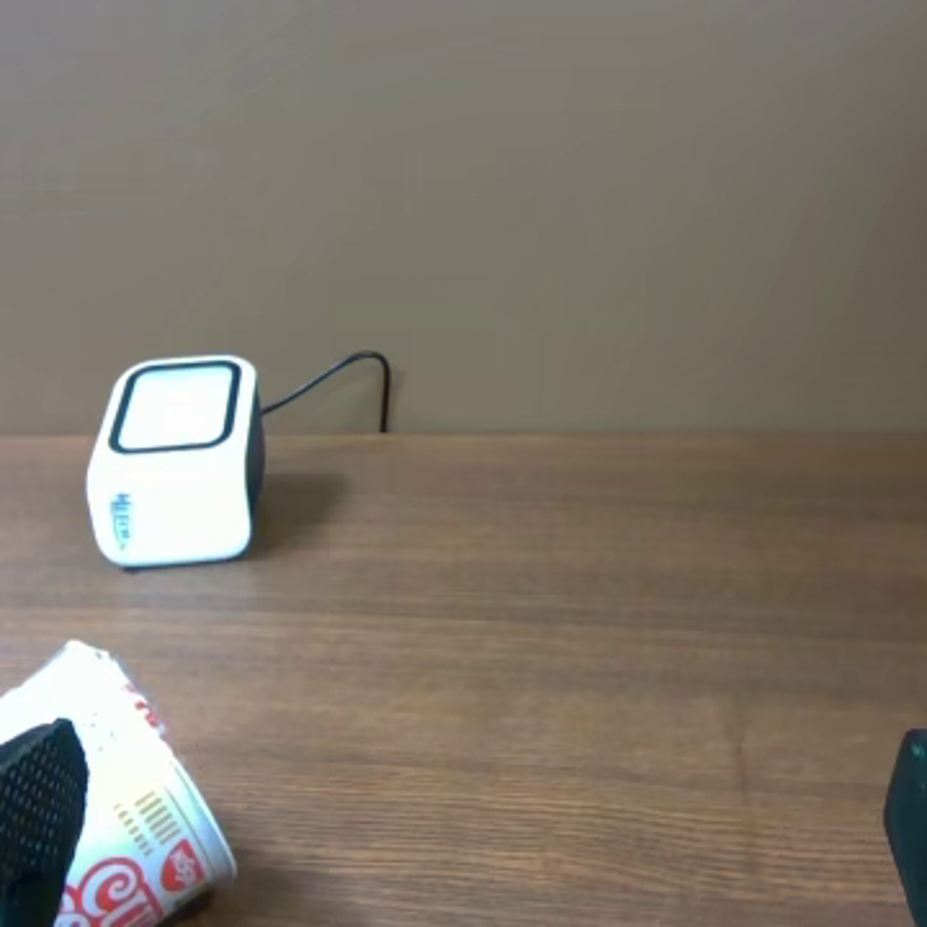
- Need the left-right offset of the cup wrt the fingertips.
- Measured left/right from the fingertips, the cup sits 97 millimetres to the left.
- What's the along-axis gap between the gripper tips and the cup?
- For the fingertips to be even with the cup, the arm must advance 99 millimetres.
